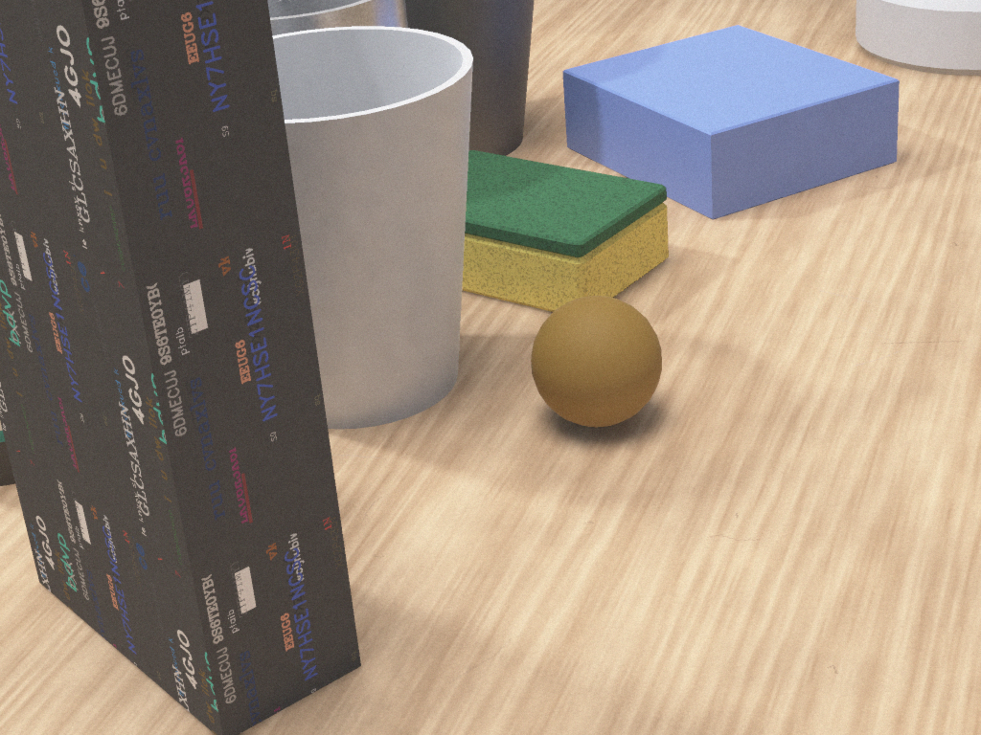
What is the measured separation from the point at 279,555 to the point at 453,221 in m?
0.156

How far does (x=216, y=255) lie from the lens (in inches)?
14.08

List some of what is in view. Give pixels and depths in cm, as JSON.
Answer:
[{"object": "sponge", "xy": [558, 231], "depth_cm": 58.4}, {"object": "cup", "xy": [379, 210], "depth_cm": 49.3}]

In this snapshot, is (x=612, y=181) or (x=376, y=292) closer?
(x=376, y=292)

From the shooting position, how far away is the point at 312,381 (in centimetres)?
38.6

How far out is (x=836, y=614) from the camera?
16.89 inches

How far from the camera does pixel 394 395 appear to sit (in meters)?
0.530

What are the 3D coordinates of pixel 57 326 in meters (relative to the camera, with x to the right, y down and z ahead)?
(-0.099, -0.009, 0.390)

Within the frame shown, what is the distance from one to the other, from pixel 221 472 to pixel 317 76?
21.5 cm

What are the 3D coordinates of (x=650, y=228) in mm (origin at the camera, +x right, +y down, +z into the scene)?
(57, -50, 610)

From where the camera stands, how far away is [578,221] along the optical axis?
0.590 m

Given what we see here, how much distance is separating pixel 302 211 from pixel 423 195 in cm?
3.7

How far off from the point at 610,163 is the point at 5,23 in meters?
0.390

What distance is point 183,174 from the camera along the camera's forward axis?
34.6 cm

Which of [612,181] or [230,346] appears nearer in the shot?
[230,346]

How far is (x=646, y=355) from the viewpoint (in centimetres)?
50.4

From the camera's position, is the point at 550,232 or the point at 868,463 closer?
the point at 868,463

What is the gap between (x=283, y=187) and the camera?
36.3cm
